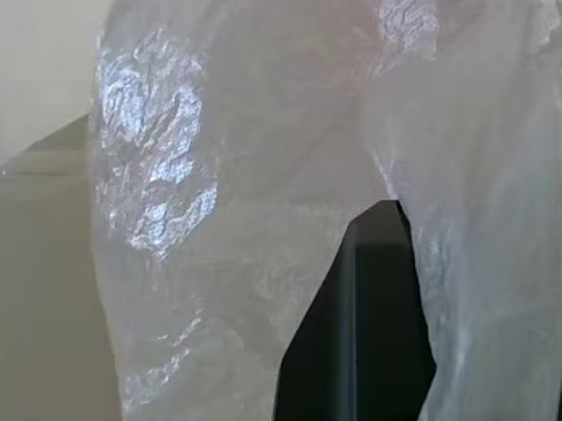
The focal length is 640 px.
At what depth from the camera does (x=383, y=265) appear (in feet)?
0.241

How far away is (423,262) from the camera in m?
0.072

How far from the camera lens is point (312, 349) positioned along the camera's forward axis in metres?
0.069

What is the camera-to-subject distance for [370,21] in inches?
5.44

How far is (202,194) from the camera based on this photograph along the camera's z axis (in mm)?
148

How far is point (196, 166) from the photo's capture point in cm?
15.2

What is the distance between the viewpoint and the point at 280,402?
0.217 feet

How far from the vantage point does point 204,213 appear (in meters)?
0.147
